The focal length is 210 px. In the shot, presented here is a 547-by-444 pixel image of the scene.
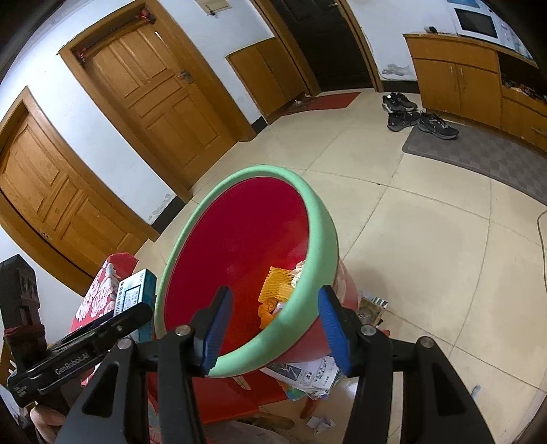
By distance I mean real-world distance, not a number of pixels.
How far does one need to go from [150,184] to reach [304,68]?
2.047 m

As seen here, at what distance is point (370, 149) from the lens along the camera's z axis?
1011 millimetres

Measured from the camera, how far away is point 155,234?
162.4 centimetres

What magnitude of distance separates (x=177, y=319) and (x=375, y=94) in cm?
216.4

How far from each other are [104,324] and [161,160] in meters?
1.884

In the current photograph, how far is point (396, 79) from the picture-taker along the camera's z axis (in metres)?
1.216

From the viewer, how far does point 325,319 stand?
3.90 inches

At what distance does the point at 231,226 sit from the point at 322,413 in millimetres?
576

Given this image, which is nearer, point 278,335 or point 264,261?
point 278,335

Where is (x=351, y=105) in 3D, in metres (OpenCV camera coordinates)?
(0.673, -1.156, 1.481)

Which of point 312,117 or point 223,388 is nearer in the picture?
point 223,388

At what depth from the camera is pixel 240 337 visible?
1.024ft

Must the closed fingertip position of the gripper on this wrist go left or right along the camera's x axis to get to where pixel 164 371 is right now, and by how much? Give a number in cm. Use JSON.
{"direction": "left", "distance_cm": 3.7}

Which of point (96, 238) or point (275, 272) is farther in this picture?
point (96, 238)

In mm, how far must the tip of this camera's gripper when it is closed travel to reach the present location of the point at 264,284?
295

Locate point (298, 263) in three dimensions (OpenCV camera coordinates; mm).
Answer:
(48, 51, 412)

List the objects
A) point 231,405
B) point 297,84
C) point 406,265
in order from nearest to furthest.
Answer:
point 231,405 → point 406,265 → point 297,84

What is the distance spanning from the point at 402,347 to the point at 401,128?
1.351 metres

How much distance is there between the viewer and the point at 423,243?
0.593m

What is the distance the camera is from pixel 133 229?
64.91 inches

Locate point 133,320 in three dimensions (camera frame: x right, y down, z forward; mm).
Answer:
(-117, 69, 135)

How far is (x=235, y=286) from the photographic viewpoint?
0.377 meters

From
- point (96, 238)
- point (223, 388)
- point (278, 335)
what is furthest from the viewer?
point (96, 238)

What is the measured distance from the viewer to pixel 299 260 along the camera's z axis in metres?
0.408

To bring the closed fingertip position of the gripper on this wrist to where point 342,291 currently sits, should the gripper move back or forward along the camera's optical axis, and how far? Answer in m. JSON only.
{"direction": "forward", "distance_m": 0.095}

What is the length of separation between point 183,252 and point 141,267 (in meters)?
1.588

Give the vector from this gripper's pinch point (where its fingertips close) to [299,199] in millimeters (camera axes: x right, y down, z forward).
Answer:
(26, -78, 96)
